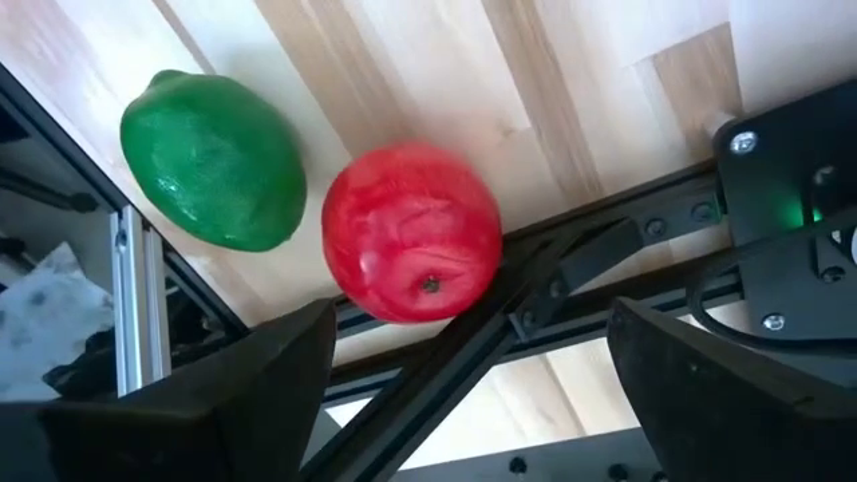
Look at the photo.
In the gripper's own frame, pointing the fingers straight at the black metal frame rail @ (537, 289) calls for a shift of 4 centimeters right and 3 centimeters down.
